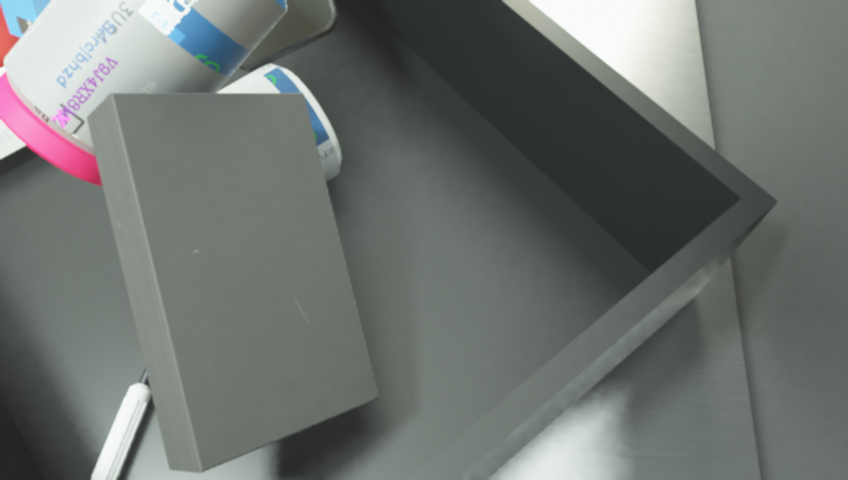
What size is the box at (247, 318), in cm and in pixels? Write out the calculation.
Actual span ≈ 17.3 cm
Edge pixels: (194, 93), (276, 440)
Apparent span = √((276 − 194)² + (440 − 93)²) = 357 px
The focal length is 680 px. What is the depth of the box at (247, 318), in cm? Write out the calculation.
Depth = focal length × actual span / apparent span = 680 × 17.3 / 357 = 33.0 cm
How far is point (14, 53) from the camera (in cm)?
33.7
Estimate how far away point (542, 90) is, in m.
0.44
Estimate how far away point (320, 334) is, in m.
0.36
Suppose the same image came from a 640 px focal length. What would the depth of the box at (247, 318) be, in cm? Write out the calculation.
Depth = focal length × actual span / apparent span = 640 × 17.3 / 357 = 31.0 cm
